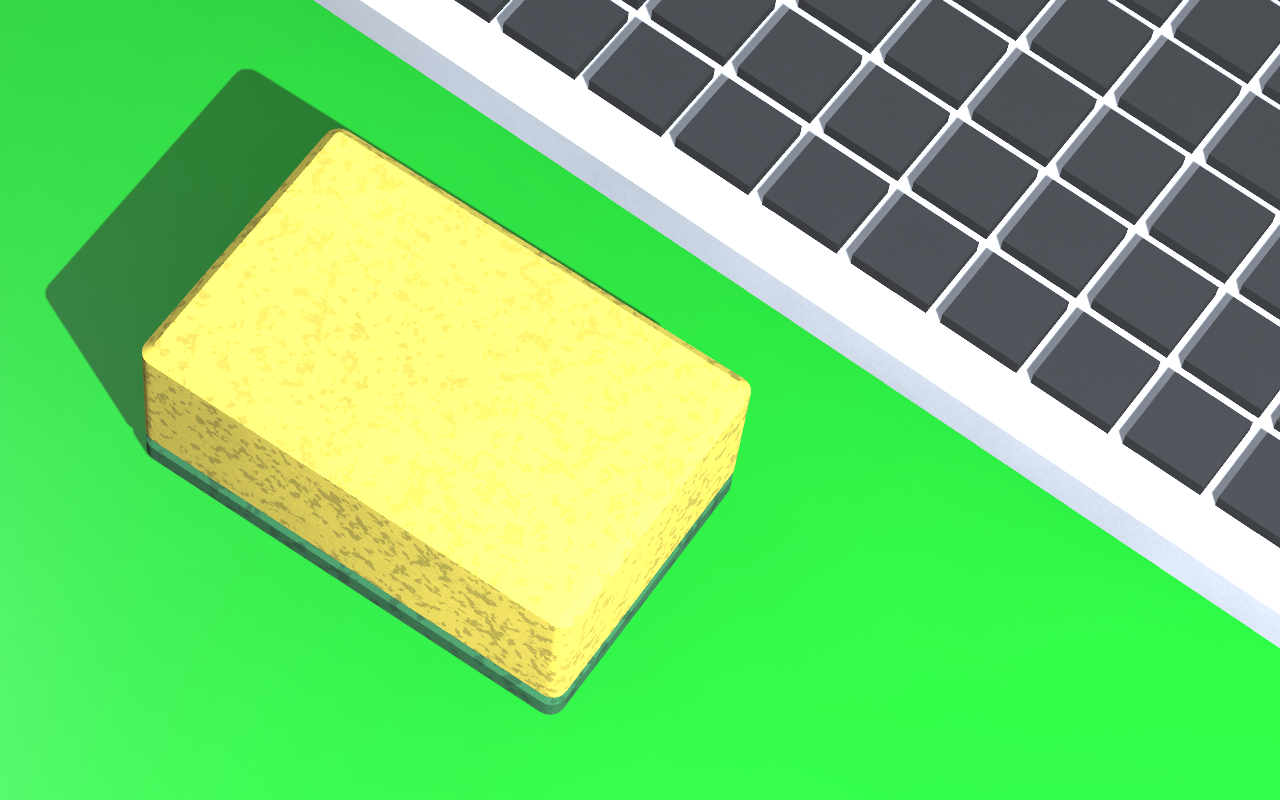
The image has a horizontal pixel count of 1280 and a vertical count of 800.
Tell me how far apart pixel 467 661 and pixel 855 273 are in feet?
0.32

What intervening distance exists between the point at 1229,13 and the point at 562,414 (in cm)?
15.7

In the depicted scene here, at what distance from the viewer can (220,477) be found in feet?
2.29

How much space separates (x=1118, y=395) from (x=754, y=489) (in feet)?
0.21

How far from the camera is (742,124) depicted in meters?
0.73

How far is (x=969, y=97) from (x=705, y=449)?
0.329ft

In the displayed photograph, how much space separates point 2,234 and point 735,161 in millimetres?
129

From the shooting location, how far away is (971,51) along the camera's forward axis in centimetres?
74.4

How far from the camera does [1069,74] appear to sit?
2.450ft

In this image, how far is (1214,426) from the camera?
0.71 meters

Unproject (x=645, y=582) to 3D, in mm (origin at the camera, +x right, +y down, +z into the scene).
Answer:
(1, 31, 696)

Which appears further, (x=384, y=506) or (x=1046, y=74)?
(x=1046, y=74)

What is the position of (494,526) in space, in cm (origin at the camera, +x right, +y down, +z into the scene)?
(-2.3, 2.0, 66.9)

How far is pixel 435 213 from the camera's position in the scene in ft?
2.28

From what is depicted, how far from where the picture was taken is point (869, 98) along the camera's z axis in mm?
738

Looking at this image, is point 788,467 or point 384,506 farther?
point 788,467

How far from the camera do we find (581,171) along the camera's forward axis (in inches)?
29.14

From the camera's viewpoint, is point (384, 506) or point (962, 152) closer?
point (384, 506)

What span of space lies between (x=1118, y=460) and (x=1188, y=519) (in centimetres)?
1.6

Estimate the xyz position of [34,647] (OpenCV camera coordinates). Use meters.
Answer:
(-0.101, 0.041, 0.693)

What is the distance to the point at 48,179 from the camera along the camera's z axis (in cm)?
73.6
